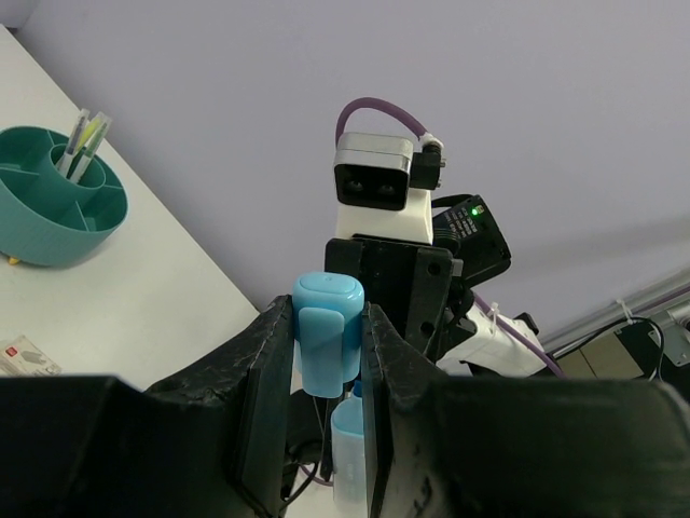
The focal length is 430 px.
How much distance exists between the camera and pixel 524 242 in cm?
69.9

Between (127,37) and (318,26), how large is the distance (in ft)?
1.06

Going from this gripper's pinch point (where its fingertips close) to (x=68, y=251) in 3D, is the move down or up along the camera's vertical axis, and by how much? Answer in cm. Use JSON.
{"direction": "up", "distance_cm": 2.9}

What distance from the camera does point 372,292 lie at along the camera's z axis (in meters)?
0.26

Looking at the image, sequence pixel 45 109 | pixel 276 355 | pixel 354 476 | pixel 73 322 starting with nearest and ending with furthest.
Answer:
pixel 276 355
pixel 354 476
pixel 73 322
pixel 45 109

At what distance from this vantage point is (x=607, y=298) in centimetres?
71.4

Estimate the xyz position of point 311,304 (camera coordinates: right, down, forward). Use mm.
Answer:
(-11, 13, 134)

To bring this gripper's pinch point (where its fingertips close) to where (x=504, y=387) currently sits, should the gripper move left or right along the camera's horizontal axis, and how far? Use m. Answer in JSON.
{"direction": "right", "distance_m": 0.019}

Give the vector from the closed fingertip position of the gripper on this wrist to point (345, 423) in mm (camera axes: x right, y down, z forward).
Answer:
(6, 50, 26)

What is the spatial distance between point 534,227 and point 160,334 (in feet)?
1.97

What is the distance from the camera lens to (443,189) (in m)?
0.69

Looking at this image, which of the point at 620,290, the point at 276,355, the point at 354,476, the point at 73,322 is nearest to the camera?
the point at 276,355

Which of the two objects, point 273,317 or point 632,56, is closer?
point 273,317

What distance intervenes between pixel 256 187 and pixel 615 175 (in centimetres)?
58.1

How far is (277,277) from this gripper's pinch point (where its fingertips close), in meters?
0.69

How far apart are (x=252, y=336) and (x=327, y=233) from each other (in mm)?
672

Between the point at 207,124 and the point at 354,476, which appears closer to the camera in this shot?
the point at 354,476

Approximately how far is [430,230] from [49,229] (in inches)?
16.03

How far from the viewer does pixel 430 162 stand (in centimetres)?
23.0

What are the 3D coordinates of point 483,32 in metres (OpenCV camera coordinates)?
(0.199, -0.330, 0.603)

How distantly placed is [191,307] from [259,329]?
60.7cm

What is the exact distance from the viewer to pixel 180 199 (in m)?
0.79

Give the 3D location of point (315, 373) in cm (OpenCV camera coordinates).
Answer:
(-1.0, 3.8, 14.5)

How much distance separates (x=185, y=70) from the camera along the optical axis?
0.70 metres

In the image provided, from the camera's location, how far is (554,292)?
28.56 inches

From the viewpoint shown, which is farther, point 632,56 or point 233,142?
point 233,142

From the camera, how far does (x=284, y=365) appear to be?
0.12 metres
